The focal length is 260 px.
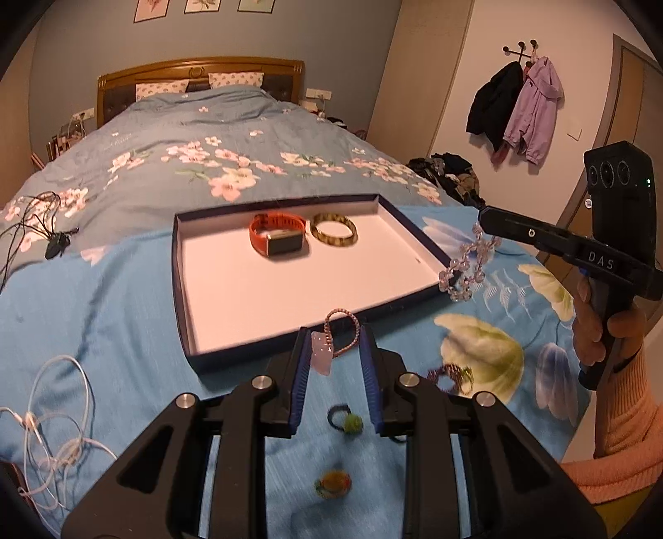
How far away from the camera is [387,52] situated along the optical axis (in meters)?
1.870

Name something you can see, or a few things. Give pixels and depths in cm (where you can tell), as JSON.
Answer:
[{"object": "orange watch", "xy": [278, 239], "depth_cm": 26.6}, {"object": "jewelry box lid", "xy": [314, 282], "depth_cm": 26.2}, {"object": "pink-cord pendant bracelet", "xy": [331, 344]}, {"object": "gold bangle", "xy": [333, 230]}]

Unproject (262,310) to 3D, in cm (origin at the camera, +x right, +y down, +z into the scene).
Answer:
(-6.5, 3.9, 22.2)

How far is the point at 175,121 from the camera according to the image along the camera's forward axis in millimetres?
886

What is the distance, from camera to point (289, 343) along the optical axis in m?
0.188

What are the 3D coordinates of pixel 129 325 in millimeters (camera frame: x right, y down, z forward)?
(-182, 51, 168)

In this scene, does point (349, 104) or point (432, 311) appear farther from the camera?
point (349, 104)

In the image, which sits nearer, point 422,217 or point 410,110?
point 422,217

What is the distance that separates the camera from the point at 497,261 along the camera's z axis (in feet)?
1.264

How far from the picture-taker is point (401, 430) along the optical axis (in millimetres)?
66

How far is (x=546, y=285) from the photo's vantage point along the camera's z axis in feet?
1.200

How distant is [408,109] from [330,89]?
2.488 feet

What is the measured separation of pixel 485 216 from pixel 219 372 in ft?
0.747

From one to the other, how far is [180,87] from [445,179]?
2.041 meters

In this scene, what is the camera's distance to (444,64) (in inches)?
56.53

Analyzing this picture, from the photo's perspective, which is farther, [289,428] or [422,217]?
[422,217]

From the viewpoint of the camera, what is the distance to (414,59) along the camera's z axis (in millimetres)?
1661

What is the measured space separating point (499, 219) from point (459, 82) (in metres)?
2.045
